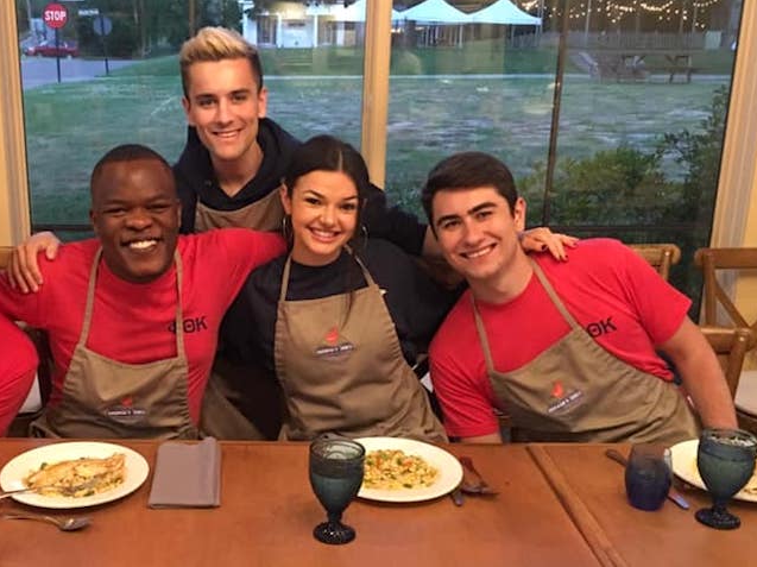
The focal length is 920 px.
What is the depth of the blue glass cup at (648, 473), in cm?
158.5
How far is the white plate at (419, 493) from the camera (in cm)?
172.0
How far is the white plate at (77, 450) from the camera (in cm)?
172.5
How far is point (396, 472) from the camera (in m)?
1.712
